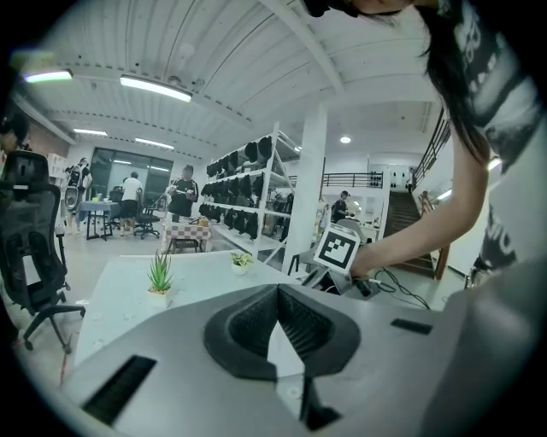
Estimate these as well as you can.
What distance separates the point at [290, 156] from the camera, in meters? Looks like 1.748 m.
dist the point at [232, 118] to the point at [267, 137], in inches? Roughly 66.9 in in a straight line.
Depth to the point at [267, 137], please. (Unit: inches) The point at [267, 137] sits about 49.1 in away.
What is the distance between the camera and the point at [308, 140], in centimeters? Looks like 151.1 cm.
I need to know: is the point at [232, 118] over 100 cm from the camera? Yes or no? yes
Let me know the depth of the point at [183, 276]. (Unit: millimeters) Approximately 365 mm.
